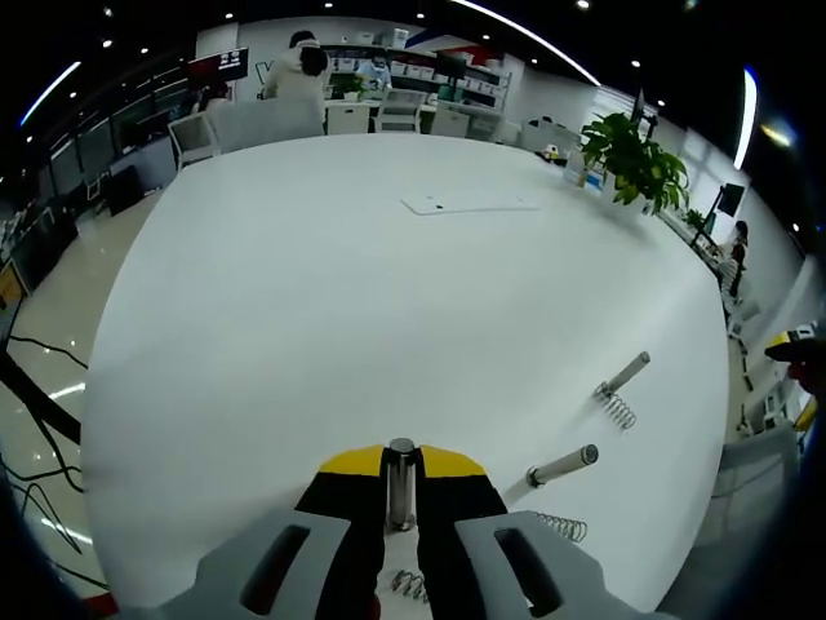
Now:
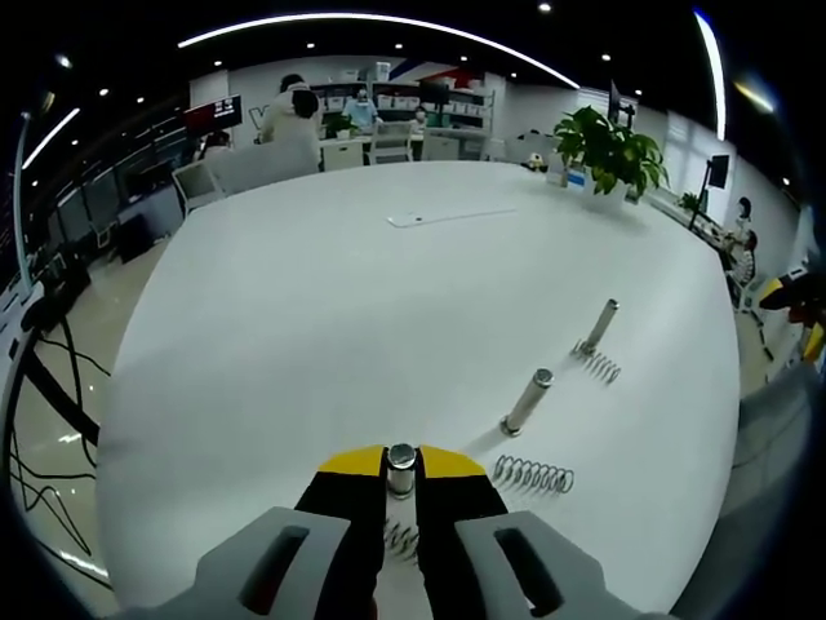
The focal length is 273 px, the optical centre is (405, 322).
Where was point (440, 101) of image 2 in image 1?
[455, 75]
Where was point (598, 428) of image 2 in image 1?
[608, 475]
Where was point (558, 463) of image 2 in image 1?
[574, 516]
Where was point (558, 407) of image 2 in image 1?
hidden
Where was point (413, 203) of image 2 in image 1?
[430, 185]
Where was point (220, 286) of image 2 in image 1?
[206, 268]
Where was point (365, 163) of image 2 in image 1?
[371, 128]
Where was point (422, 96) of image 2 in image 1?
[437, 67]
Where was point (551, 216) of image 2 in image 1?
[571, 220]
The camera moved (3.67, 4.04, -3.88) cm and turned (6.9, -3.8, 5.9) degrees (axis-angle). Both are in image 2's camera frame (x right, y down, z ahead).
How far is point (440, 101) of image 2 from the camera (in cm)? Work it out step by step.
In image 1: (455, 75)
Lens distortion: too large to triangulate
Depth ≈ 302.4 cm
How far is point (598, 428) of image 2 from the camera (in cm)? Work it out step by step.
In image 1: (608, 475)
Lens distortion: too large to triangulate
Depth ≈ 16.0 cm
